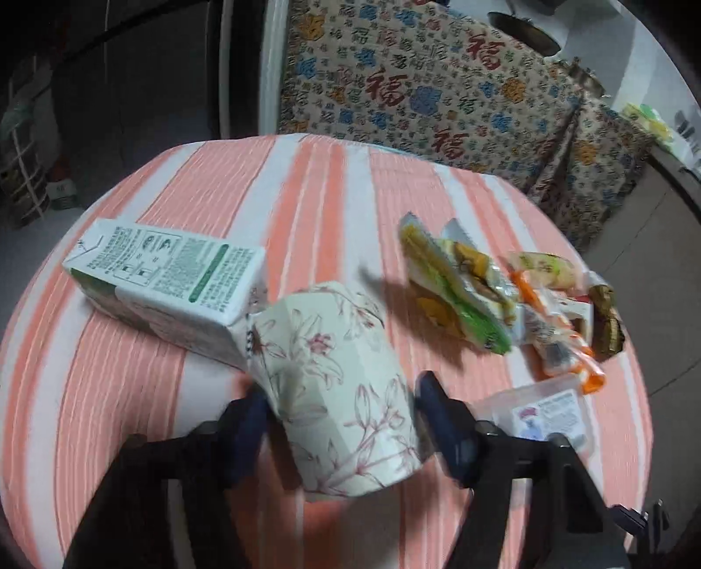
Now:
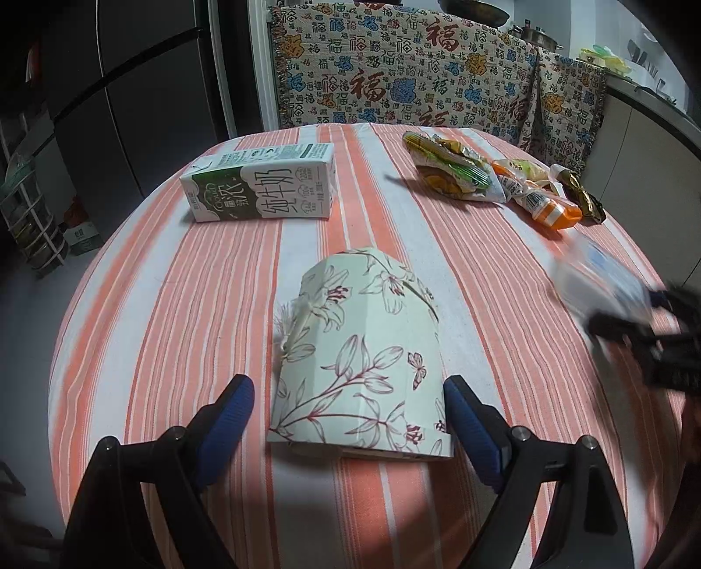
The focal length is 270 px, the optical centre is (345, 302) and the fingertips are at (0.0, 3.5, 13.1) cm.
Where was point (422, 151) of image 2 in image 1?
[424, 265]
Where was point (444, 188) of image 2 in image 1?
[441, 321]
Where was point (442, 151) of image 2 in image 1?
[457, 279]
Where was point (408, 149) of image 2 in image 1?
[404, 250]
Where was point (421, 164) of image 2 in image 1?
[418, 282]
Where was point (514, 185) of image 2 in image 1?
[538, 324]
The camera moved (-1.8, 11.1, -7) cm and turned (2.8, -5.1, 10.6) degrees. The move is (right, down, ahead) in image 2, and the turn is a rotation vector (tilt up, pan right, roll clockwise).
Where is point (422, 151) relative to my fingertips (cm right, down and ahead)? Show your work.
Same point in image 1: (424, 265)
Lens distortion: too large to triangulate
Depth by eye: about 20.4 cm
Right of the camera: about 6.8 cm
Down from the camera: about -13.3 cm
From the fingertips = (right, down, depth) - fingertips = (6.8, -13.3, 20.4) - (0.0, 3.5, 13.1) = (6.8, -16.8, 7.3) cm
Between the fingers? no
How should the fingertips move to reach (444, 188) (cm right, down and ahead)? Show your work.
Same point in image 1: (441, 321)
Lens distortion: too large to triangulate
Depth by eye: about 21.8 cm
Right of the camera: about 9.1 cm
Down from the camera: about -10.3 cm
From the fingertips = (right, down, depth) - fingertips = (9.1, -10.3, 21.8) - (0.0, 3.5, 13.1) = (9.1, -13.8, 8.7) cm
Between the fingers? no
